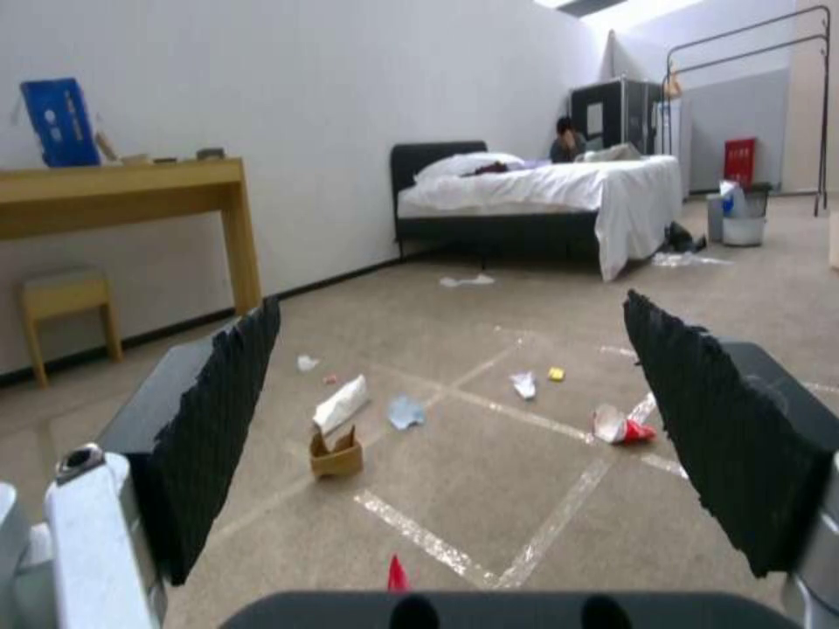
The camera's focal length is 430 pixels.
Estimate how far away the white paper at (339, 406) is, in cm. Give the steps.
Real span ~ 21.7 cm
Edge pixels: (317, 424), (366, 387)
Span in pixels = sqrt((366 - 317)**2 + (424 - 387)**2) = 61 px
Distance = focal length * real span / span in pixels = 430 * 21.7 / 61 = 153.0 cm
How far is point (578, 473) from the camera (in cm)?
104.0
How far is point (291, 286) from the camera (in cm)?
318.0
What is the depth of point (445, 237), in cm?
352.0
